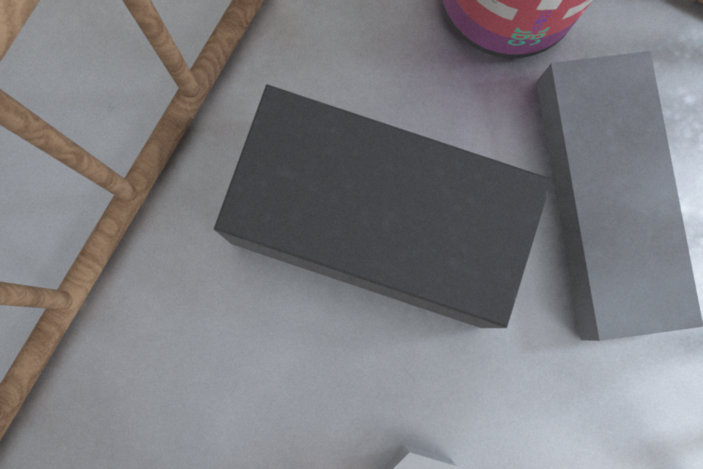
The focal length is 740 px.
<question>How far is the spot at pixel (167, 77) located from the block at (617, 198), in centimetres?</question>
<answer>about 18.8 cm</answer>
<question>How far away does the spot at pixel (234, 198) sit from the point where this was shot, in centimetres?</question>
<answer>about 25.4 cm</answer>
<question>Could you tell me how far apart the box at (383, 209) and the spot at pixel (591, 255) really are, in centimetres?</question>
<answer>about 8.5 cm</answer>
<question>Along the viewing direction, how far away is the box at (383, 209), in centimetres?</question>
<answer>about 25.5 cm</answer>
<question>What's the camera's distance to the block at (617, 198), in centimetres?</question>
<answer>about 28.3 cm</answer>
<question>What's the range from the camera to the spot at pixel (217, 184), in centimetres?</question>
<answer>about 30.2 cm</answer>
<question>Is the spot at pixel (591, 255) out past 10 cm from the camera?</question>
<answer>yes</answer>
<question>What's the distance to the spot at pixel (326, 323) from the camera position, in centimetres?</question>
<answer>about 29.5 cm</answer>
